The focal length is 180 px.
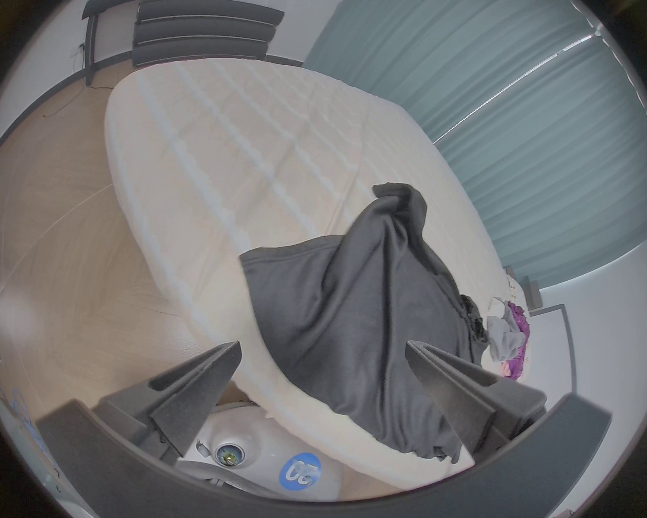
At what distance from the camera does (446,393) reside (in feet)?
0.17

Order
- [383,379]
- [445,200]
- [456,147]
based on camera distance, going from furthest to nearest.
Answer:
1. [456,147]
2. [445,200]
3. [383,379]

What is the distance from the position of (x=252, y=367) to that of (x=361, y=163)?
35.9 centimetres

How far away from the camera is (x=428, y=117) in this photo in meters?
1.07

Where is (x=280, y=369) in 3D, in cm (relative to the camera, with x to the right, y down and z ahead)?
(-3.9, 9.9, 14.4)

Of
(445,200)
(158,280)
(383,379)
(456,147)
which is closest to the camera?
(158,280)

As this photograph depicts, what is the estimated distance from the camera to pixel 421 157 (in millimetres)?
600

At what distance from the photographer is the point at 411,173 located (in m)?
0.45

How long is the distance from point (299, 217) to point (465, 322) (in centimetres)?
44.2

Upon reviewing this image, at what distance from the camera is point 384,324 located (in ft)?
0.70

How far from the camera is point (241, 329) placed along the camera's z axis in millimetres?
143

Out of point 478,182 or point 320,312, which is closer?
point 320,312

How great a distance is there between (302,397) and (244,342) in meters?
0.08

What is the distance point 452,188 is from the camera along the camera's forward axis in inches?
28.29

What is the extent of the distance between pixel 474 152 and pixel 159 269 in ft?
5.82

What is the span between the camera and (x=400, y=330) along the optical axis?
8.86 inches

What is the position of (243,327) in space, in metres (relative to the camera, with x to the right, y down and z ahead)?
(-0.070, 0.060, 0.144)

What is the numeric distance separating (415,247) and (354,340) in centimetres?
20.3

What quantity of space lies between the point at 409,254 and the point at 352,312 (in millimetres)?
161

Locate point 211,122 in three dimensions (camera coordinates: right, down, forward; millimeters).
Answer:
(-152, -185, 181)

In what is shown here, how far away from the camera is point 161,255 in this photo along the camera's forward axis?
0.13 m

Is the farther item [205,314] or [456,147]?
[456,147]

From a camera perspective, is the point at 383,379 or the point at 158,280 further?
the point at 383,379
